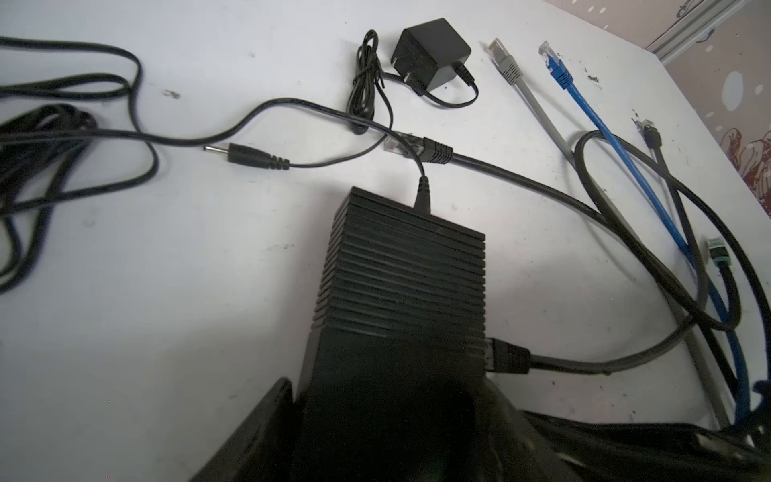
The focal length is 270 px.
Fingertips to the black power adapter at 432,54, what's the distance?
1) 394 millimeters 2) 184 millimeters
2
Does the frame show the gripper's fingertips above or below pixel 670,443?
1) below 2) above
2
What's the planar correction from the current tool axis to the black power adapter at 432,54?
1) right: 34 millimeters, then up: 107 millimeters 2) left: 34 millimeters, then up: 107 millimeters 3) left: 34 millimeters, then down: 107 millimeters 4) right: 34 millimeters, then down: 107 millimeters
1
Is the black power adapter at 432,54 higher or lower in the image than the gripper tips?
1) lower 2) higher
2
